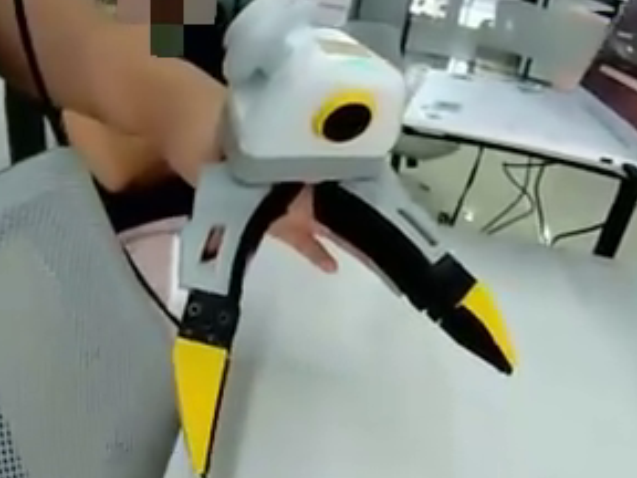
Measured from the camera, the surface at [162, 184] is 0.858 m away.
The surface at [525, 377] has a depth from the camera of 0.321 m.
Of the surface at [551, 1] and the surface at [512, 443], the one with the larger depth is the surface at [551, 1].
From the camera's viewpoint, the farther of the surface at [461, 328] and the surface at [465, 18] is the surface at [465, 18].
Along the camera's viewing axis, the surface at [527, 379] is 0.319 m out.
